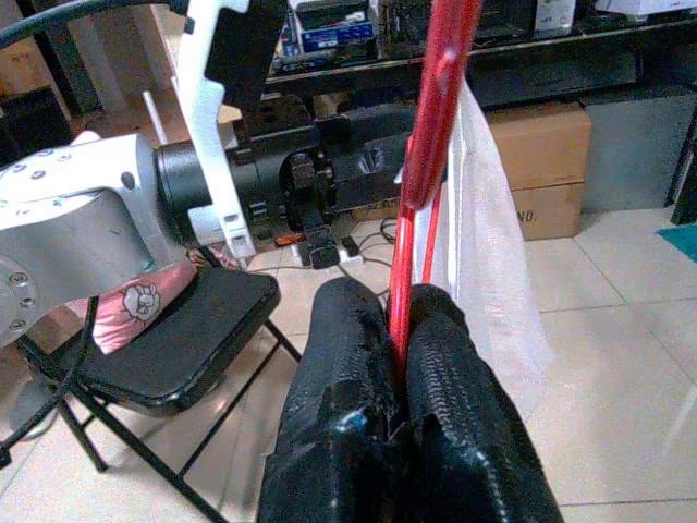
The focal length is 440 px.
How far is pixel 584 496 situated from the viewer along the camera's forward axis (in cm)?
86.7

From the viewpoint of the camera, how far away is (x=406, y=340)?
7.3cm

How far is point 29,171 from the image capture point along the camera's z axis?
6.90 inches

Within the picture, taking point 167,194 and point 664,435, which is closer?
point 167,194

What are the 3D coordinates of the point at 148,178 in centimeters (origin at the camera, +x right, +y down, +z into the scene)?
(-8.4, -3.2, 18.1)

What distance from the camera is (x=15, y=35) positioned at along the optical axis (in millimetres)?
159

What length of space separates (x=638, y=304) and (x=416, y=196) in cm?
133.0

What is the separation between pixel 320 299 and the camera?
0.095m

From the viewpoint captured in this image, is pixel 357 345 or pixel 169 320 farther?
pixel 169 320

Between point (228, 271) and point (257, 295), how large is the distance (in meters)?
0.119

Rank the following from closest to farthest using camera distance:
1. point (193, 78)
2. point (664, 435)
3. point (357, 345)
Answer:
point (357, 345) < point (193, 78) < point (664, 435)

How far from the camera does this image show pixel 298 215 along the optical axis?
0.184m

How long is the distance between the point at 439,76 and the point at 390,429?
0.051m

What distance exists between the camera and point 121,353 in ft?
2.912

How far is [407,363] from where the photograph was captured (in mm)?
70

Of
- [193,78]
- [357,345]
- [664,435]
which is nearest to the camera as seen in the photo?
[357,345]

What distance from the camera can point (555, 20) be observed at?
48.00 inches

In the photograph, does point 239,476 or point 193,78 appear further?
point 239,476

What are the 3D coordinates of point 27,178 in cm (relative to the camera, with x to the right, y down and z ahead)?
(-12.8, -3.1, 17.3)

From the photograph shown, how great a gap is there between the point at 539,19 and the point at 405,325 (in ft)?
4.708

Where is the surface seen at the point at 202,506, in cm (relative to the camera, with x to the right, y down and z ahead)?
(-30.3, 51.2, 88.8)

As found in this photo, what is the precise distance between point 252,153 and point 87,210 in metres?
0.066

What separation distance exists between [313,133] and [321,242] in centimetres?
4.3
